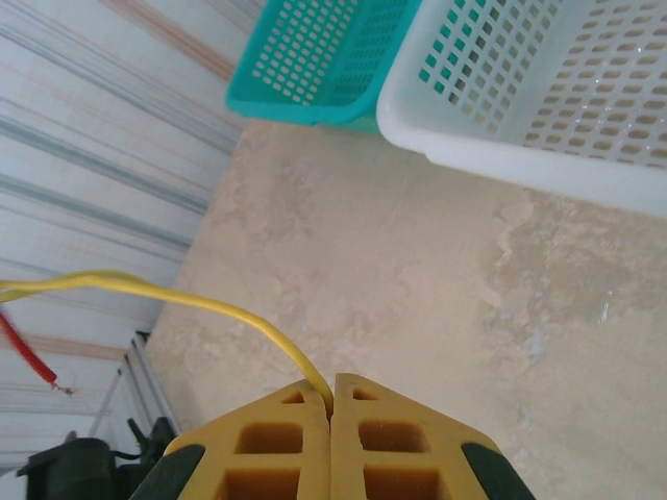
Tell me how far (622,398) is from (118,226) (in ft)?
2.218

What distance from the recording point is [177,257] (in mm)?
728

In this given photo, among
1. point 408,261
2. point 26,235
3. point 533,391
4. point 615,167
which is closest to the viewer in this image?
point 615,167

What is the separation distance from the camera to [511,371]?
0.854 feet

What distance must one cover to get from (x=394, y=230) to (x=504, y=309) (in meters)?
0.123

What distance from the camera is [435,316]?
1.021 ft

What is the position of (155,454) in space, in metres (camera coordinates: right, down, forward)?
(-0.220, 0.261, 0.512)

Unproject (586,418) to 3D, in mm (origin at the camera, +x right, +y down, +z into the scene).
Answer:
(141, 94, 224)

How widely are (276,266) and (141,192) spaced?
0.326 metres

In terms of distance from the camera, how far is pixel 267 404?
77 mm

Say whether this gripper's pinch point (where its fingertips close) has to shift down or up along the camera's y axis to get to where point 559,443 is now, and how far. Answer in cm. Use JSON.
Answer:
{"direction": "down", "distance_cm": 7.7}

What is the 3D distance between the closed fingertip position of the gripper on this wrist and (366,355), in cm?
26.0

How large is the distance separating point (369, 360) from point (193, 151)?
0.505 metres

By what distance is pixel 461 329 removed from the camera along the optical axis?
29.3 centimetres

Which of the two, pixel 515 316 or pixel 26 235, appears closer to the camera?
pixel 515 316

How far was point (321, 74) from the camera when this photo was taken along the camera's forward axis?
503mm

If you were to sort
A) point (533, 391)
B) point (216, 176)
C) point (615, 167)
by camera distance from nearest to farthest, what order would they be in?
point (615, 167) → point (533, 391) → point (216, 176)

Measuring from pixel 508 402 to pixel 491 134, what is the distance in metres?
0.184

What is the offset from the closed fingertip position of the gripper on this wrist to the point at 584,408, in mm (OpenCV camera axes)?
(140, 56, 133)

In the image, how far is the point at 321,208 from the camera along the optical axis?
0.450 m

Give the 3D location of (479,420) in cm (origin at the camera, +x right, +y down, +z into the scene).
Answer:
(9.7, 11.2, 26.5)

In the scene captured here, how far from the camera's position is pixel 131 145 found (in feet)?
2.078

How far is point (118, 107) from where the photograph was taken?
607 millimetres

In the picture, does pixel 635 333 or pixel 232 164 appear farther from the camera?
pixel 232 164

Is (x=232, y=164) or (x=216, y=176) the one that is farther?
(x=216, y=176)

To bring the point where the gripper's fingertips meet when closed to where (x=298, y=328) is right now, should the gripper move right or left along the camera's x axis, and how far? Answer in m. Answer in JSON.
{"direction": "left", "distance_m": 0.034}

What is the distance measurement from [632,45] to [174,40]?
59.3 cm
